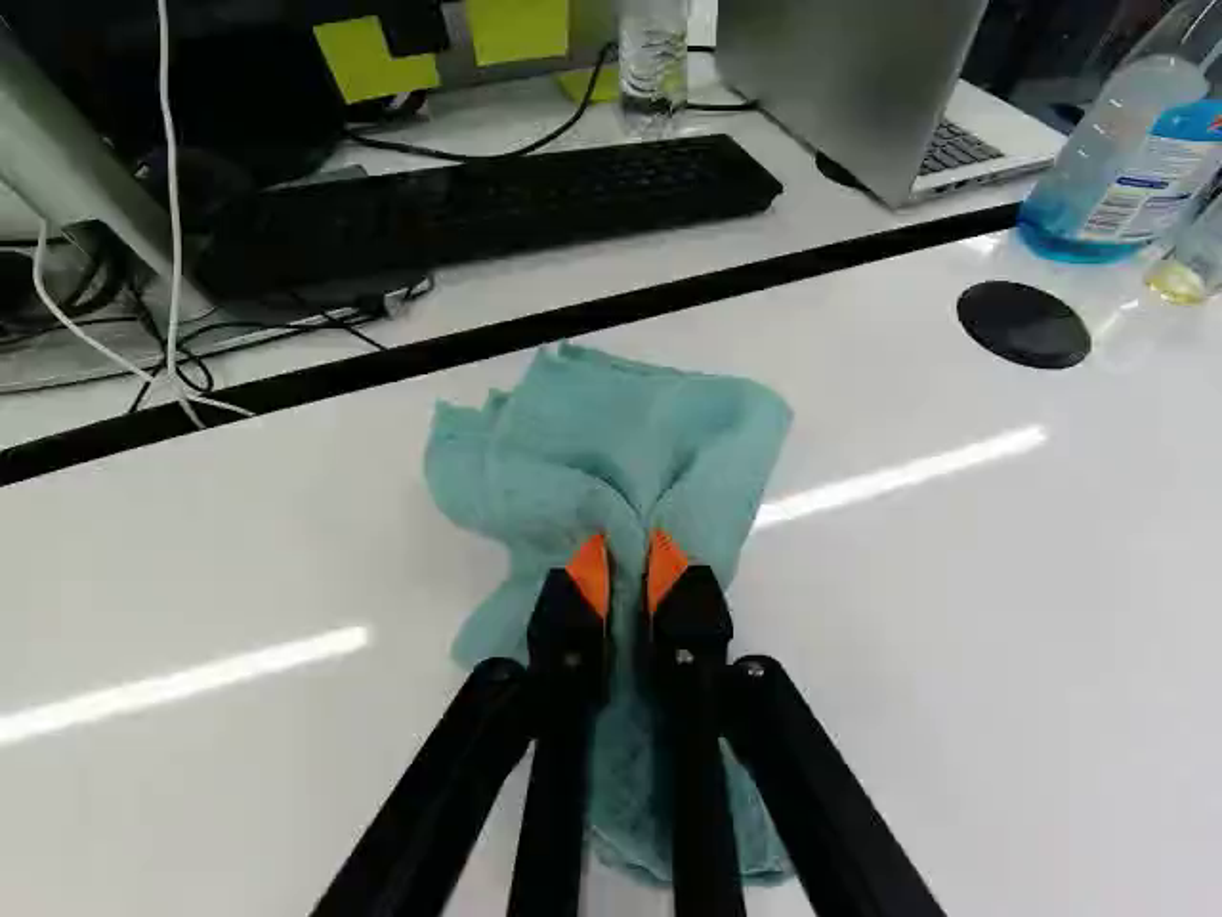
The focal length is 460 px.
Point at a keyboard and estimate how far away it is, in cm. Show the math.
Pixel: (499, 207)
Endpoints: (197, 257), (758, 162)
Span in pixels = √((758 - 197)² + (257 - 162)²) = 569 px
Real span ≈ 43.9 cm
Distance from the camera = focal length · real span / span in pixels = 460 · 43.9 / 569 = 35.5 cm
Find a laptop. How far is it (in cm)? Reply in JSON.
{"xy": [860, 86], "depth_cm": 35.9}
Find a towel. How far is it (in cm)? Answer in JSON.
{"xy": [590, 428], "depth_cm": 19.1}
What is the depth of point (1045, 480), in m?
0.26
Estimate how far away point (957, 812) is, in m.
0.18
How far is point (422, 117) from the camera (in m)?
0.49
